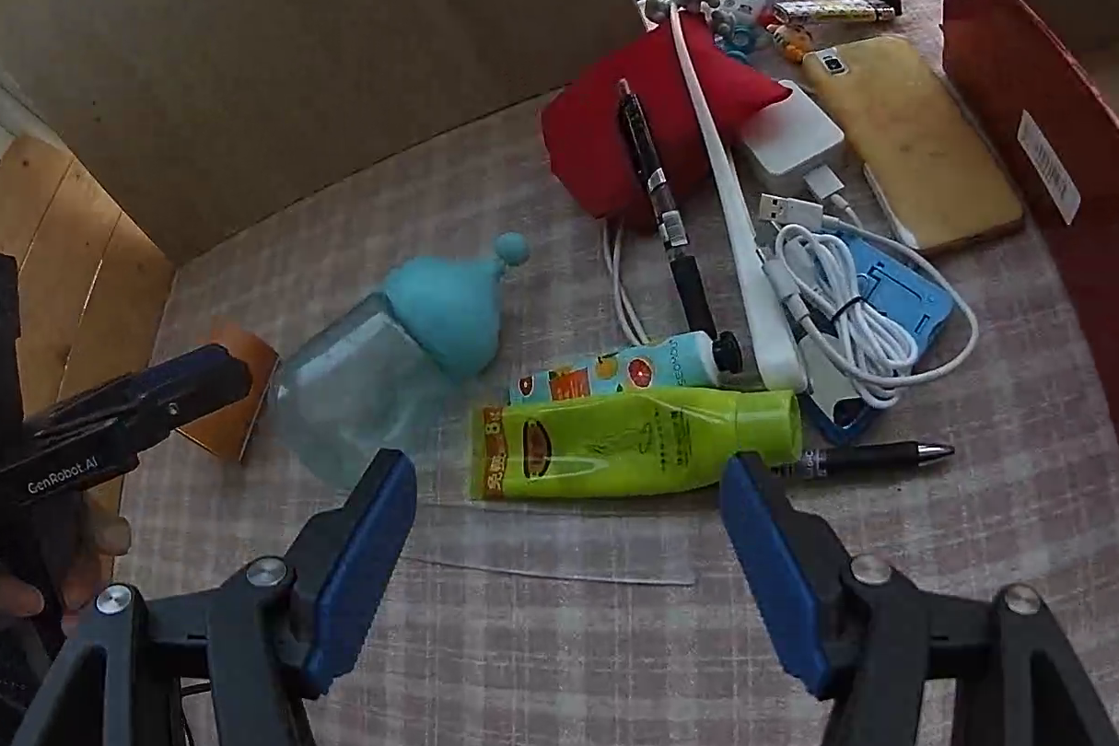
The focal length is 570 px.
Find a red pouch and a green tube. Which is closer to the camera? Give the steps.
Red pouch: pixel (582, 138), depth: about 28.4 cm
Green tube: pixel (664, 437), depth: about 21.1 cm
Depths: 21.1 < 28.4
Answer: green tube
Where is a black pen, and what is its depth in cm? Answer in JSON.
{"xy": [858, 459], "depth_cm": 18.9}
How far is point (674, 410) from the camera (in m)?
0.21
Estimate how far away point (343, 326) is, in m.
0.25
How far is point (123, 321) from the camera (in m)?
0.47
